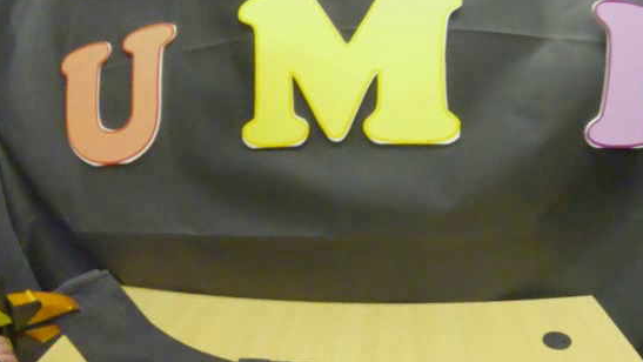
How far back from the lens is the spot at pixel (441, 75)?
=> approximately 58.9 centimeters
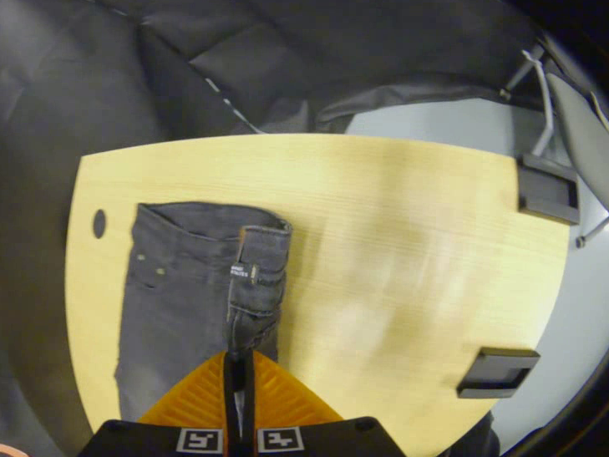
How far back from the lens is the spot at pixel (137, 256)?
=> approximately 30.2 centimeters
